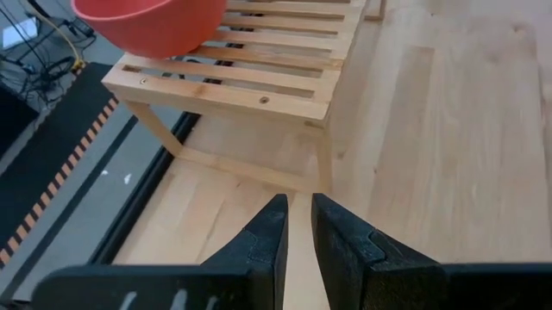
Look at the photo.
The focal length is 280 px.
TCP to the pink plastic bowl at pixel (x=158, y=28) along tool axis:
15.3 cm
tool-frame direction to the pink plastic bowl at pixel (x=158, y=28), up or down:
Up
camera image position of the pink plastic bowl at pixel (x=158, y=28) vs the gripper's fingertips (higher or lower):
Higher
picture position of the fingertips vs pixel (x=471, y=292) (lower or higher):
Higher
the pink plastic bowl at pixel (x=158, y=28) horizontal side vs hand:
Left
